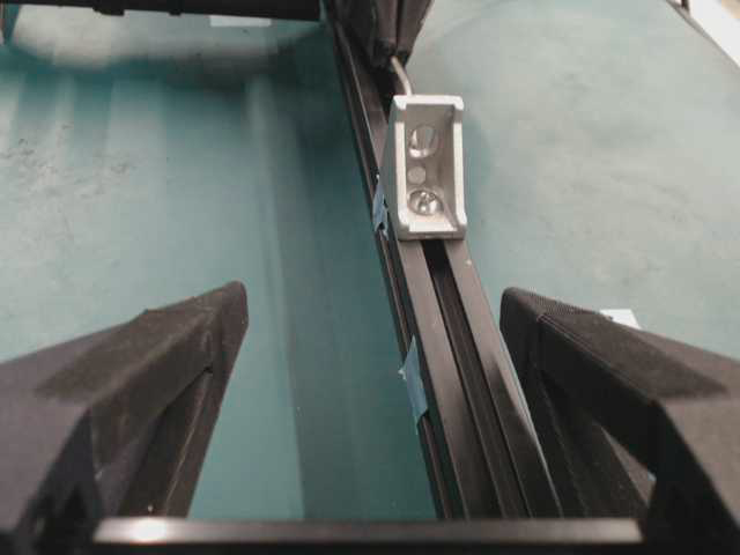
How far off is the spot at [419, 468] from whoever took this picture?
18.8 centimeters.
The spot at [67, 128] is how far from the camera?
27.7 centimeters.
Depth-wise, the spot at [607, 389] or the spot at [528, 57]: which comes first?
The spot at [607, 389].
Along the viewing direction, how far away is the spot at [237, 27]?
34.8 centimeters.
the camera and the spot at [713, 66] less than 80 centimeters apart?
Yes.
distance camera the spot at [355, 482]
18.4 centimeters.
